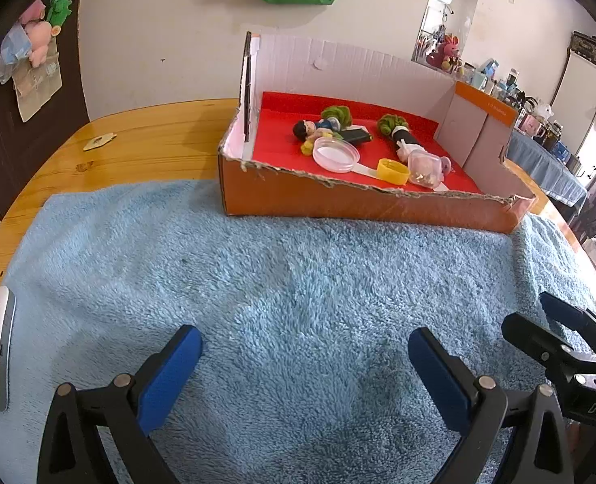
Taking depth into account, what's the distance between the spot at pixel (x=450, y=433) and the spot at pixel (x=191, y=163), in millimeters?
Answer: My estimate is 277 mm.
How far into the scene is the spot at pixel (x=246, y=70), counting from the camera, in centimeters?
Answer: Somewhere near 17 cm.
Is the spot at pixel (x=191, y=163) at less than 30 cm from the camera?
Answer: Yep.
